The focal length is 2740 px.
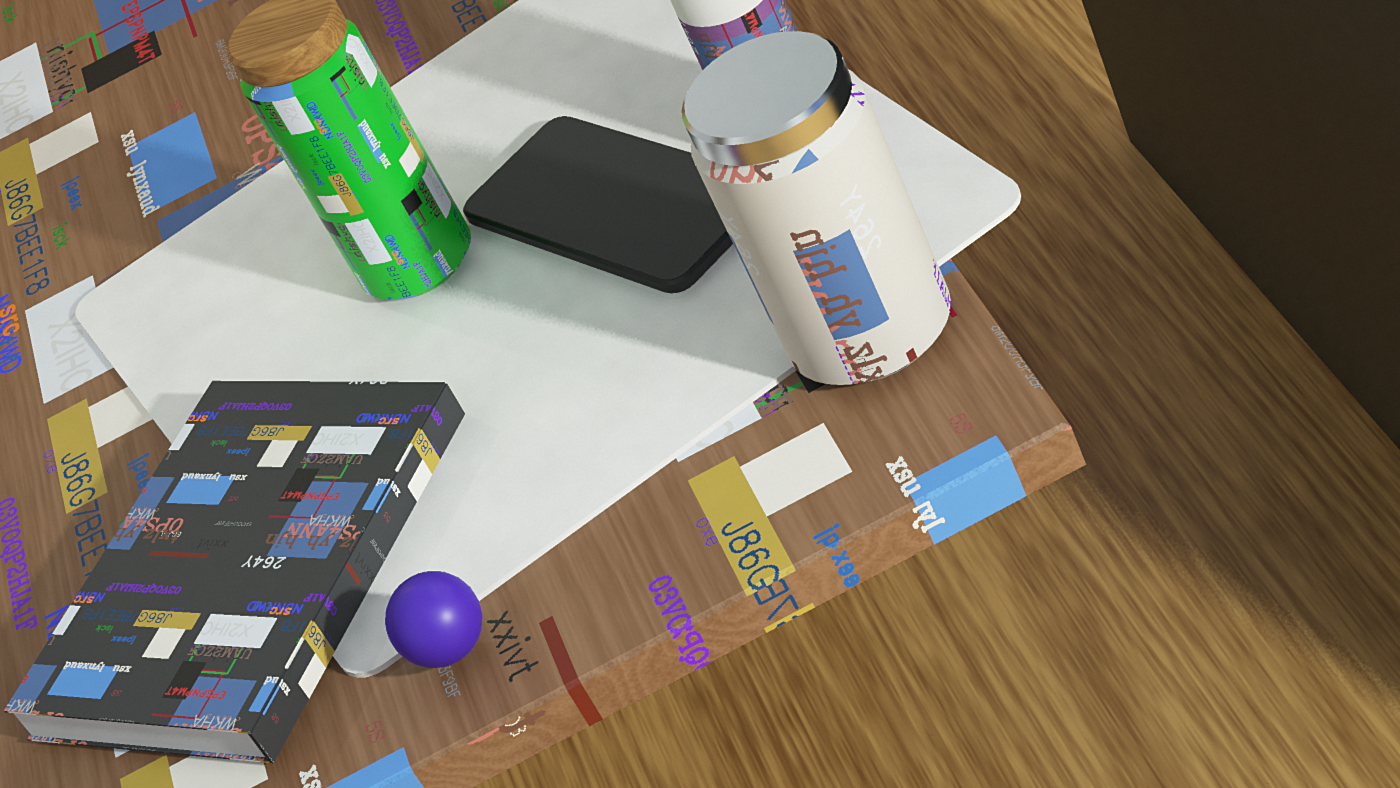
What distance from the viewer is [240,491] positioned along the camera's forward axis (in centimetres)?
123.0

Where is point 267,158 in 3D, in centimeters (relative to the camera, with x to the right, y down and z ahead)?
(-23.2, -12.7, 146.9)

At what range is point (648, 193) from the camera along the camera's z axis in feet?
4.264

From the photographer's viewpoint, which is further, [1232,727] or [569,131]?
[1232,727]

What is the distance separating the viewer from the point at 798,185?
108.1 centimetres

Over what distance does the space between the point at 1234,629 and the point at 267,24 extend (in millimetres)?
959

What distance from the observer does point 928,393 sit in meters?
1.145

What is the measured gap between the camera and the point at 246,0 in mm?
1602

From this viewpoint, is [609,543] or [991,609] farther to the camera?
[991,609]

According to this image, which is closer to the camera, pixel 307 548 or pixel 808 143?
pixel 808 143

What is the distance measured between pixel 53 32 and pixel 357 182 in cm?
47.3

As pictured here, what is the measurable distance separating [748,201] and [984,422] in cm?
13.5

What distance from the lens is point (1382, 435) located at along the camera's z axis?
2018mm

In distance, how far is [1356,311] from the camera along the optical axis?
1.920 metres

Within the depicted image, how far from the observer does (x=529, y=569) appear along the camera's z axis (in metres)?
1.158

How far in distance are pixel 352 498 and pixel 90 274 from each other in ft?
1.069

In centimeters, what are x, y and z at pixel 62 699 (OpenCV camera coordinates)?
(-27.3, 13.1, 117.2)
